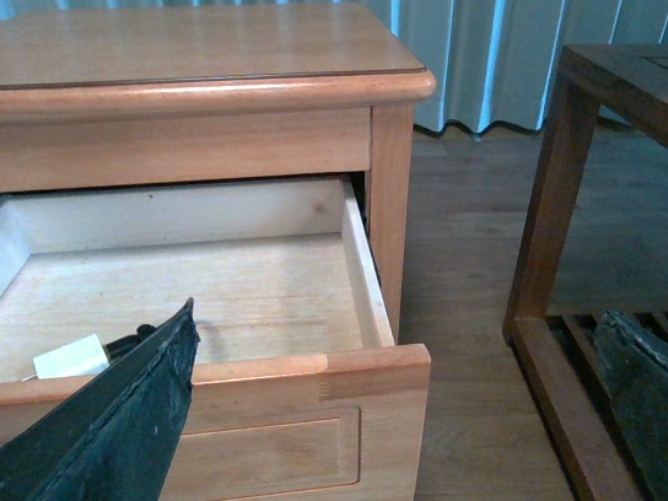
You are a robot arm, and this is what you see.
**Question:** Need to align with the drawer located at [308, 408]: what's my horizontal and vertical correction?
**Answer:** 0.028 meters to the left / 0.155 meters down

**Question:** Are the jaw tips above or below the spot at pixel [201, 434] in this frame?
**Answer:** above

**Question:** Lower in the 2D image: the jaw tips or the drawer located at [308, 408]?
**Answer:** the drawer located at [308, 408]

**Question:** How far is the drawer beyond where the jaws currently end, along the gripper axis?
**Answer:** 0.100 meters

